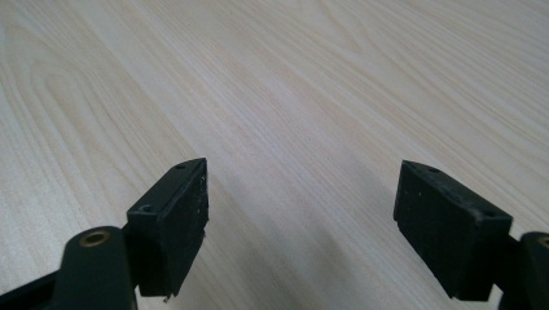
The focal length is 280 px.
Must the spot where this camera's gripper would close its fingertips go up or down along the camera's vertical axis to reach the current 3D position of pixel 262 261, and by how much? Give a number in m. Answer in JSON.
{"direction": "down", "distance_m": 0.039}

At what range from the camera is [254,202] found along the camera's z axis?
0.432 ft

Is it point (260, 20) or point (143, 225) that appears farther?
point (260, 20)

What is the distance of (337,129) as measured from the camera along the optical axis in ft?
0.510

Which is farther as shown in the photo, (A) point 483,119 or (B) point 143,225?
(A) point 483,119

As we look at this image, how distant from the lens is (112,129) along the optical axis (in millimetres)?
142

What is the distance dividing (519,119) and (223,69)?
183mm

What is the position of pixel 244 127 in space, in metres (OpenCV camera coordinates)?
(-0.016, -0.015, 0.150)

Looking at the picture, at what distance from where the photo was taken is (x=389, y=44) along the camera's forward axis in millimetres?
193

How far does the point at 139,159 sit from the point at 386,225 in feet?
0.402

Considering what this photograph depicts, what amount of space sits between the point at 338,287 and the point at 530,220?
10.6 cm

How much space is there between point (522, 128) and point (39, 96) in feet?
0.900

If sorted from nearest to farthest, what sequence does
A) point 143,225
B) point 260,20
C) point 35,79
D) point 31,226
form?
point 143,225 → point 31,226 → point 35,79 → point 260,20

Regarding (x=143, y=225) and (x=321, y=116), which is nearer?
(x=143, y=225)

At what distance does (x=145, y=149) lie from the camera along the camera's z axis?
5.47 inches

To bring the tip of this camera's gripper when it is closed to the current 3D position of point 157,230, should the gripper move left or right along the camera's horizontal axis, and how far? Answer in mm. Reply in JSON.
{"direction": "left", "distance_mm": 34}

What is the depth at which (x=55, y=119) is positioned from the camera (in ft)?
0.467

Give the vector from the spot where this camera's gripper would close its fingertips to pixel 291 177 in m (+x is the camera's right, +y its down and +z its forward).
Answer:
(0.000, 0.005, 0.027)

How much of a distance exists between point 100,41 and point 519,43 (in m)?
0.289

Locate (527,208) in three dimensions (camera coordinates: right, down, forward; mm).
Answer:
(130, 28, 143)

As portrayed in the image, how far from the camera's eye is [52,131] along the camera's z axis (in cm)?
13.9

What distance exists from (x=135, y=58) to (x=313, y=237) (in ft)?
0.470

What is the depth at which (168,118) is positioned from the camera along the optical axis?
149mm

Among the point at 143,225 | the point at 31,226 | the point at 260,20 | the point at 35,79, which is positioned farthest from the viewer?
the point at 260,20

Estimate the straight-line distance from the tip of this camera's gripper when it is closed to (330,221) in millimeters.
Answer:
35

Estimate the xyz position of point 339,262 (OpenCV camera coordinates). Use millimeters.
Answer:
(29, 47, 122)

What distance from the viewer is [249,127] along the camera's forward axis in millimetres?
151
